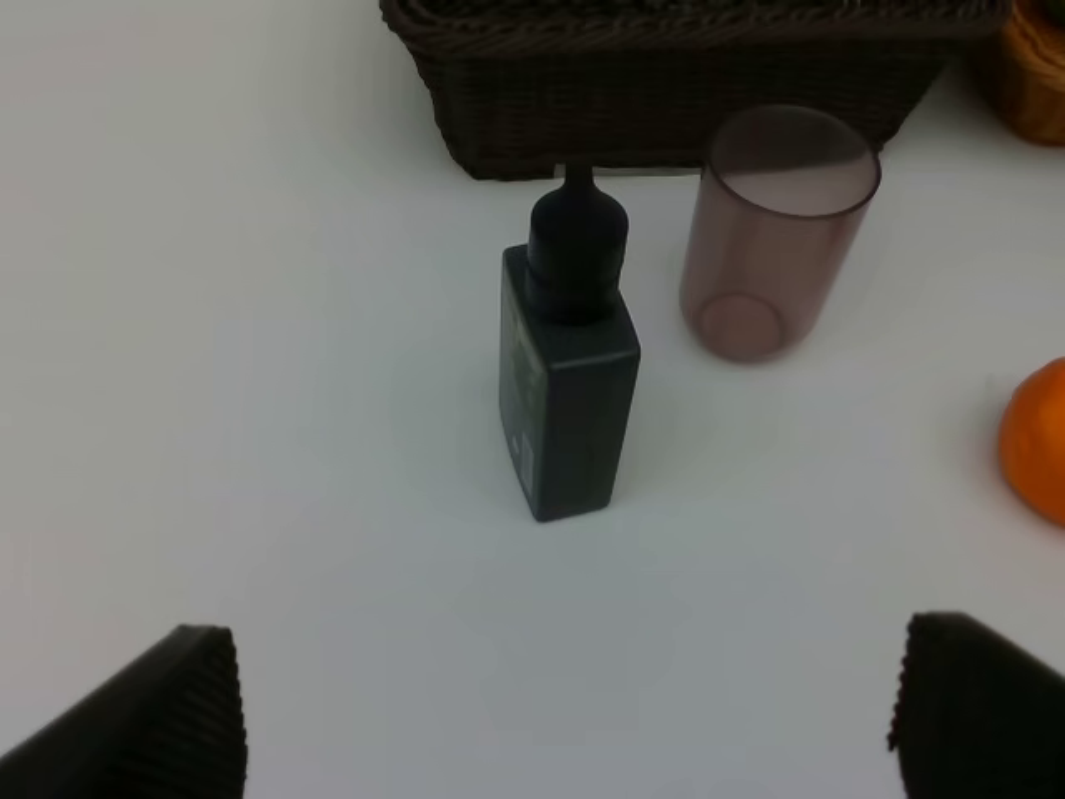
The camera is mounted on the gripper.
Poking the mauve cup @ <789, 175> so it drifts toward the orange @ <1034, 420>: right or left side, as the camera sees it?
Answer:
left
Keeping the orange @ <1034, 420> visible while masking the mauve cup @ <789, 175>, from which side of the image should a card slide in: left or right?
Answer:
left
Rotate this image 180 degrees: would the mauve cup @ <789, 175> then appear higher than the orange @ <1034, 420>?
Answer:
no
